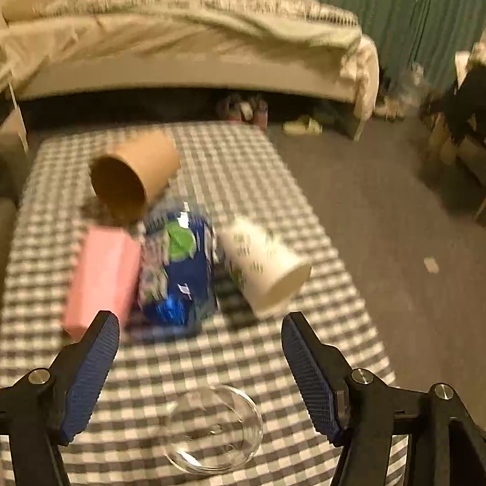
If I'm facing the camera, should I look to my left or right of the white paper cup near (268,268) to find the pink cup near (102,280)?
right

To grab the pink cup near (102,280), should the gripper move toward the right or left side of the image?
left

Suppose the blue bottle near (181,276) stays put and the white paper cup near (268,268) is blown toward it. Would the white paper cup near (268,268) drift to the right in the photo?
no

